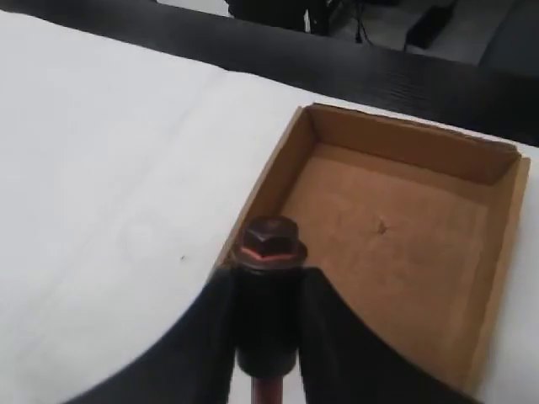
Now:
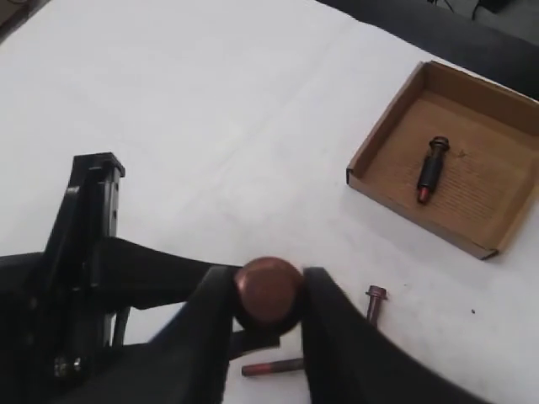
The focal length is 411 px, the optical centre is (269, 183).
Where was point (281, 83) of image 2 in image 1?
[128, 166]
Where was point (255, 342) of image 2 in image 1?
moved
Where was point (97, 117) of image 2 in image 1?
out of view
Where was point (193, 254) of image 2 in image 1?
out of view
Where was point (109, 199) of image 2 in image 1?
moved
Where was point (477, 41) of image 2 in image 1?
[377, 70]
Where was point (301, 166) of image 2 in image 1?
[155, 285]
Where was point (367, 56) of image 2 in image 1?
[240, 112]
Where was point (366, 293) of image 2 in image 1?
out of view
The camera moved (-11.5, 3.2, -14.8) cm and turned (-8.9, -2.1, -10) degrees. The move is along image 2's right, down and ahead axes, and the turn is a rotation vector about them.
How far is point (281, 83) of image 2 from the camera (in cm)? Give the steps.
Match in image 1: (128, 166)
Lens distortion: small
Without the rotation = (128, 166) rotated by (8.9, 2.1, 10) degrees = (152, 79)
Shift in x = 152 - 281 = -129 px
Pixels from centre = 152 - 269 = -117 px
Depth = (focal length * move right - pixels from centre * move ahead) / shift = (411 * (-11.5) - (-117) * (-14.8)) / (-129) = (-4726.5 - 1731.6) / (-129) = -6458.1 / (-129) = 50.1 cm
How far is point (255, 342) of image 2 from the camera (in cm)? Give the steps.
Match in image 1: it moved, so can't triangulate
Estimated depth ≈ 16.3 cm
